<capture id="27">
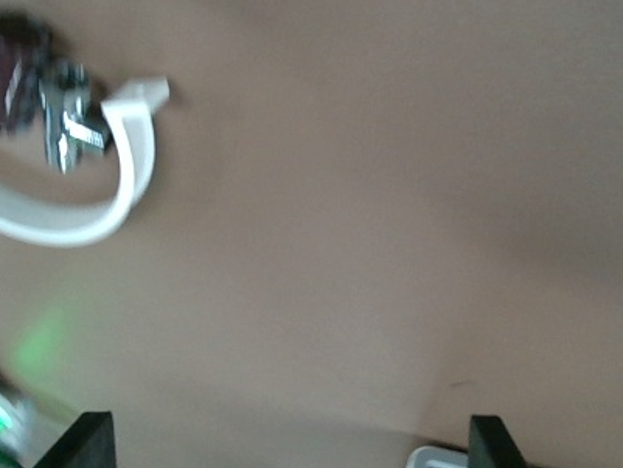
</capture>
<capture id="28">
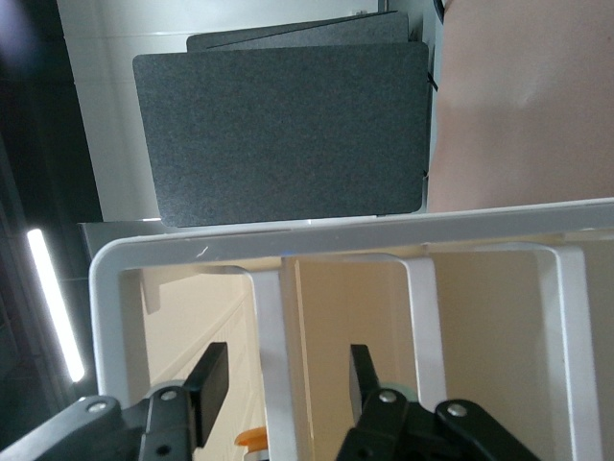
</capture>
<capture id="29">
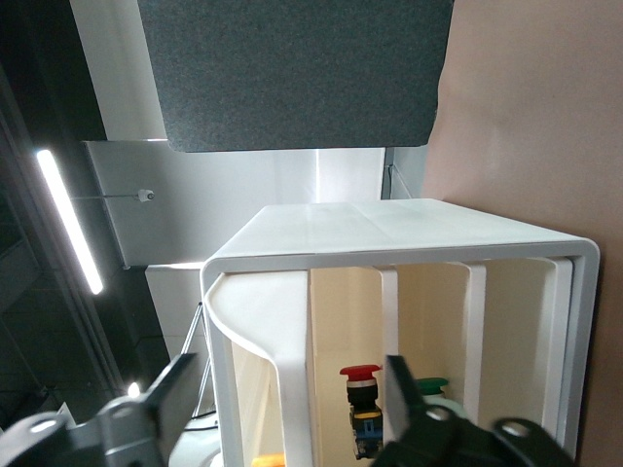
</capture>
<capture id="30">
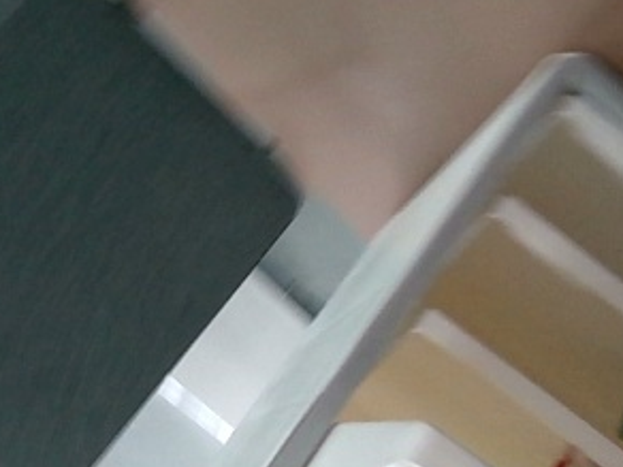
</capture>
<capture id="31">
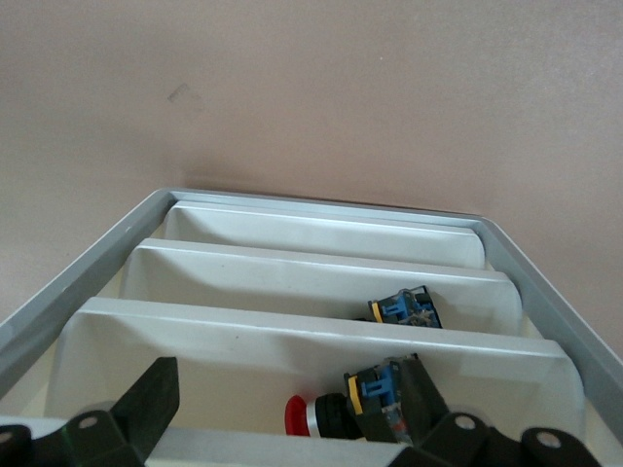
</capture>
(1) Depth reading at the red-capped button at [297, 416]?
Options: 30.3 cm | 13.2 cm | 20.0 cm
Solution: 20.0 cm
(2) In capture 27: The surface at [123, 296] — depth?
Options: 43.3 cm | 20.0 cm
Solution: 43.3 cm
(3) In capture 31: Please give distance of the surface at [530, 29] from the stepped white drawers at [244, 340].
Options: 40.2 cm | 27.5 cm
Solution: 27.5 cm
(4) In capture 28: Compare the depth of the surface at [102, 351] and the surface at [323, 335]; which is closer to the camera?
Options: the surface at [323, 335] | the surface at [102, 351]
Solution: the surface at [102, 351]
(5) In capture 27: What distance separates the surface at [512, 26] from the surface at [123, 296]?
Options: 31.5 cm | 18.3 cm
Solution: 31.5 cm
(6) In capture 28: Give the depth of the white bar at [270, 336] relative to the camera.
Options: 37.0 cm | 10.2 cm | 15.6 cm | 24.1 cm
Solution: 15.6 cm
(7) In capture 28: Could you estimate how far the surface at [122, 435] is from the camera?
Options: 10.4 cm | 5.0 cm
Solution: 10.4 cm
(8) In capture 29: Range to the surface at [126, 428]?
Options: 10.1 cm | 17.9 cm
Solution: 10.1 cm
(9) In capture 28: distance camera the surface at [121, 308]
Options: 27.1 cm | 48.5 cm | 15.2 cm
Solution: 15.2 cm
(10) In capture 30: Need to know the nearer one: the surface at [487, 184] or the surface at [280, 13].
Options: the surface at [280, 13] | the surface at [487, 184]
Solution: the surface at [487, 184]
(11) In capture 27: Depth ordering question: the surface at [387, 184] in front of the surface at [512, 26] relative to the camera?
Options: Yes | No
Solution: No
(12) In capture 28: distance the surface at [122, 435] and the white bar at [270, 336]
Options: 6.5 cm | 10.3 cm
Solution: 6.5 cm
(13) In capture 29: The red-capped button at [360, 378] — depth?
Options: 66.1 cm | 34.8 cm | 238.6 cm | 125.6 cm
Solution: 34.8 cm
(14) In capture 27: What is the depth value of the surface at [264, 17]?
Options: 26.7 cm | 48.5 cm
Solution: 26.7 cm
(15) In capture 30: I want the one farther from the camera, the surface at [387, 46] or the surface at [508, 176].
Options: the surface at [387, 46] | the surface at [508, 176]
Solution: the surface at [387, 46]
